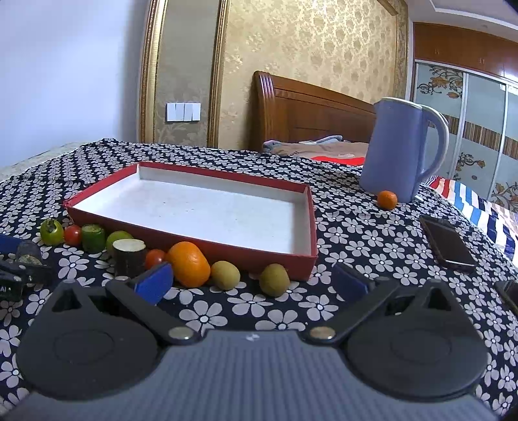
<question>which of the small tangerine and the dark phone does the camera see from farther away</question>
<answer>That's the small tangerine.</answer>
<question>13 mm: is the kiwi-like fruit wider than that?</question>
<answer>yes</answer>
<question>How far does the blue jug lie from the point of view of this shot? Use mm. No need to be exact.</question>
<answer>The blue jug sits about 451 mm away.</answer>
